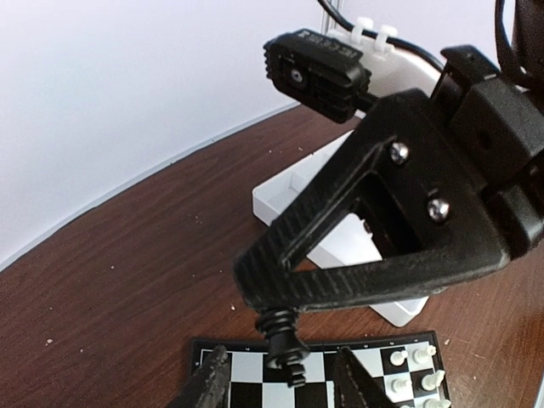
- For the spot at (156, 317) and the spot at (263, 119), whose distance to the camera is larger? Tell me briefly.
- the spot at (263, 119)
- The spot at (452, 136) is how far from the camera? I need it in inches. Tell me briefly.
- 3.0in, roughly.
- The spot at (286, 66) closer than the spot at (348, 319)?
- yep
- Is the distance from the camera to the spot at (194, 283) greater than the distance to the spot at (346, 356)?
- yep
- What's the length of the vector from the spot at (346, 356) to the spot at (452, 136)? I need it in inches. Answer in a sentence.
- That's roughly 3.1in.
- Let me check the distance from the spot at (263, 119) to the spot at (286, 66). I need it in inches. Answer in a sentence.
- I get 20.5in.
